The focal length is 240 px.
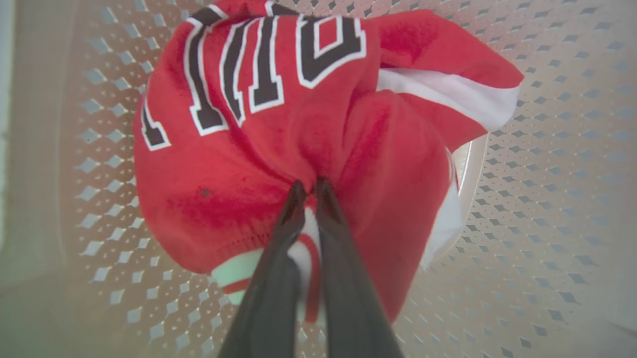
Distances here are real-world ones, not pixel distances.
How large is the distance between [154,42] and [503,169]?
271 mm

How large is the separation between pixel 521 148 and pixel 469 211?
71mm

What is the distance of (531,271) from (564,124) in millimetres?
111

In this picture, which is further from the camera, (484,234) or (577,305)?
(484,234)

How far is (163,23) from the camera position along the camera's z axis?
0.395 feet

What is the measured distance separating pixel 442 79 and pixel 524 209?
5.12 inches

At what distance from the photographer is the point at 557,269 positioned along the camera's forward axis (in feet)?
0.53

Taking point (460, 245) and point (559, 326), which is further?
point (460, 245)

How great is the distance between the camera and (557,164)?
17.4cm

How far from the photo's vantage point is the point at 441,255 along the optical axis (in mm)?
245

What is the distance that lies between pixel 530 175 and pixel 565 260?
67 millimetres

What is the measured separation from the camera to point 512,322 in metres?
0.17

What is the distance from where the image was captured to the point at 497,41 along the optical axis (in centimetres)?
15.7

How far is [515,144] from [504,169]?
23mm

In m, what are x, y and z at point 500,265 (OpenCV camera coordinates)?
(0.153, 0.077, 0.199)

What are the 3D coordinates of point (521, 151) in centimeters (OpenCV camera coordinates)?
(17.1, -1.7, 20.0)

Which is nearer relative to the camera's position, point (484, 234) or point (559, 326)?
point (559, 326)

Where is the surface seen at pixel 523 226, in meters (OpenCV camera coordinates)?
(0.166, 0.043, 0.191)

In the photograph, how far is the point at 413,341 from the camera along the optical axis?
0.17 meters

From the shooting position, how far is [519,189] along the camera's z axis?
0.20m

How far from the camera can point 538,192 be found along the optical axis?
0.18 m
